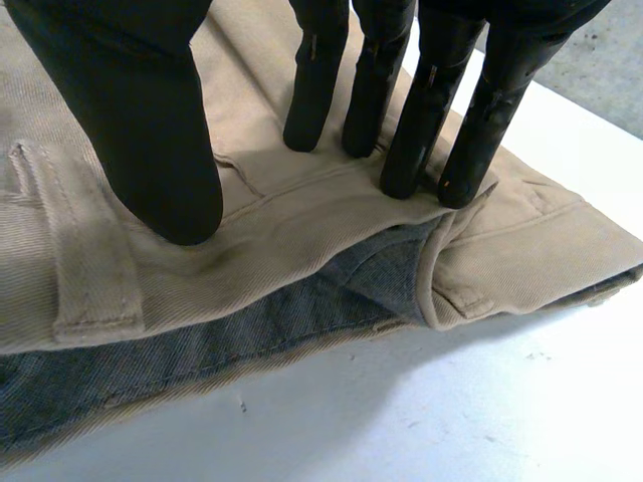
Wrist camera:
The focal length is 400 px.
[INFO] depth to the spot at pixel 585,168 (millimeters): 444
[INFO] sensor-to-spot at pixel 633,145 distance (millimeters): 510
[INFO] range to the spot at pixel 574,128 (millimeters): 497
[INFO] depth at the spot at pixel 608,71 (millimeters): 527
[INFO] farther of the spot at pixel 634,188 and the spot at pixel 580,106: spot at pixel 580,106
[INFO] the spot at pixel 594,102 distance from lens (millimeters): 549
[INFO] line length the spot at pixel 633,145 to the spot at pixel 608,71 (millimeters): 106
